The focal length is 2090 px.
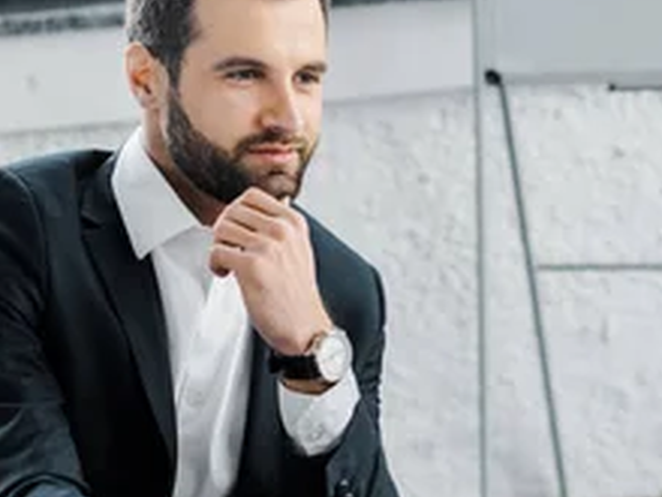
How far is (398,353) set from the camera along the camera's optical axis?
342cm

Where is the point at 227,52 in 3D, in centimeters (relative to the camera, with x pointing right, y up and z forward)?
(-10, 18, 197)

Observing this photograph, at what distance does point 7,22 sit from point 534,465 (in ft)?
3.76

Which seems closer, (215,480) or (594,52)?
(215,480)

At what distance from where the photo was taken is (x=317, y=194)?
11.0 ft

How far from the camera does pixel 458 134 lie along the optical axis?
3392 mm

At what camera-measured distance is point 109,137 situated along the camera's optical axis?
3.30 meters

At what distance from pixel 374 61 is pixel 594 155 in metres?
0.42

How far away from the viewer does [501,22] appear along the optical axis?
3.00 meters

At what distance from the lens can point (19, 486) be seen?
5.65 feet

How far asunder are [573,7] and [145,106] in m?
1.13

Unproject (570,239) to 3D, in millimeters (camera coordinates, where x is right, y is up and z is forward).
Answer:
(400, 15, 3475)

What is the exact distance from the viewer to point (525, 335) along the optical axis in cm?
349

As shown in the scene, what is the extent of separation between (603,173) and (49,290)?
1.76m

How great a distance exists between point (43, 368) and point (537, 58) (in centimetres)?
134

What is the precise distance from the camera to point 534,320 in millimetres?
3429

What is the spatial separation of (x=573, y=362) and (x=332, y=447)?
1737mm

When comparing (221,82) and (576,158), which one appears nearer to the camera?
(221,82)

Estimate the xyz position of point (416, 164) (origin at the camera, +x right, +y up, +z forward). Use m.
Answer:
(0.14, 0.14, 3.38)

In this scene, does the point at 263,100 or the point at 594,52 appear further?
the point at 594,52

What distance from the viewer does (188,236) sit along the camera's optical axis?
1953mm
